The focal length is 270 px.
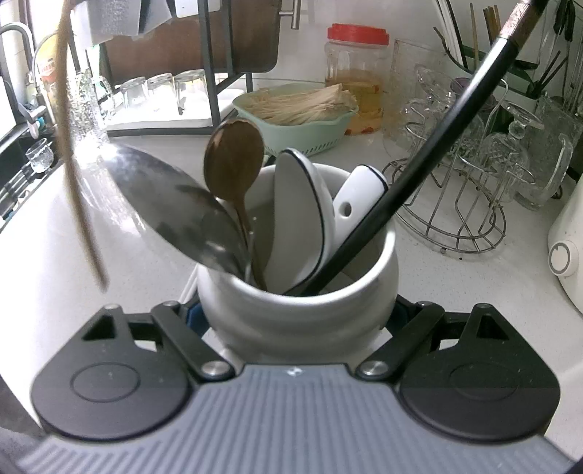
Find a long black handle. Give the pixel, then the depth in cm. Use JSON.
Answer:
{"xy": [437, 146], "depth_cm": 6.4}

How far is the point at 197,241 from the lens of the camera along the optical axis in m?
0.07

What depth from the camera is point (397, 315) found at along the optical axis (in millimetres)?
91

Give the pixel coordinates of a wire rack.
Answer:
[456,219]

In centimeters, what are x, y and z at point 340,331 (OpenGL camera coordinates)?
(1.4, -3.3, -7.7)

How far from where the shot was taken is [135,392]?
4.2cm

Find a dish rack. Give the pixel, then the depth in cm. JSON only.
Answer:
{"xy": [211, 73], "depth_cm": 30.4}

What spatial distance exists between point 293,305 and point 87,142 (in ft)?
1.57

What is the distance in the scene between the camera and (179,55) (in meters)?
0.37

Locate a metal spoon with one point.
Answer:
(171, 204)

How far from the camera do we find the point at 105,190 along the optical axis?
0.30 metres

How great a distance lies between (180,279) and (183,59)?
15.04 inches

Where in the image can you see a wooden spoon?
[233,160]

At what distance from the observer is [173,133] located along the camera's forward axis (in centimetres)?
38.6

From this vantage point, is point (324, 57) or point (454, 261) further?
point (324, 57)

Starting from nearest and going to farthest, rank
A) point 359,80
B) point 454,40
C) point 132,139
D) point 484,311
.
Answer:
point 484,311, point 454,40, point 359,80, point 132,139

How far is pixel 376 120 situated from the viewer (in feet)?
1.27

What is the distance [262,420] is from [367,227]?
0.199 feet

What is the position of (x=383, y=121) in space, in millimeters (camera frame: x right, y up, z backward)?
(139, 163, -391)

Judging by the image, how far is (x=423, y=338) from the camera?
2.58 inches

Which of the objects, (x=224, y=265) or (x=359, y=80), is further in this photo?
(x=359, y=80)

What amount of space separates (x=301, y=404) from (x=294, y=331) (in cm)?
2.9

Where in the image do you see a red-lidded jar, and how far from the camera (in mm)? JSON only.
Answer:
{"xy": [355, 73], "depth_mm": 339}
